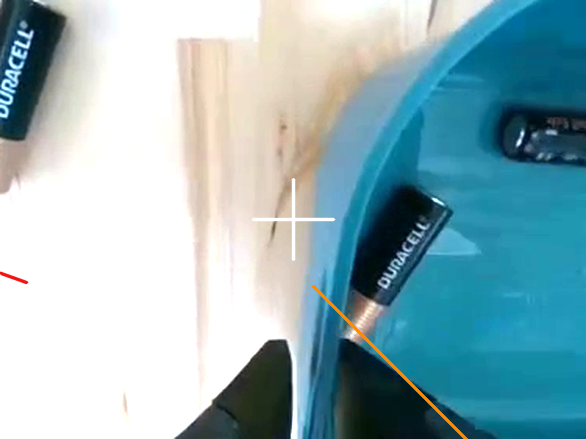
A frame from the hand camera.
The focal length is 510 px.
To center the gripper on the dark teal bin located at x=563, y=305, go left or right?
right
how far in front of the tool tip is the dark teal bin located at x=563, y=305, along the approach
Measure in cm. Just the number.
6
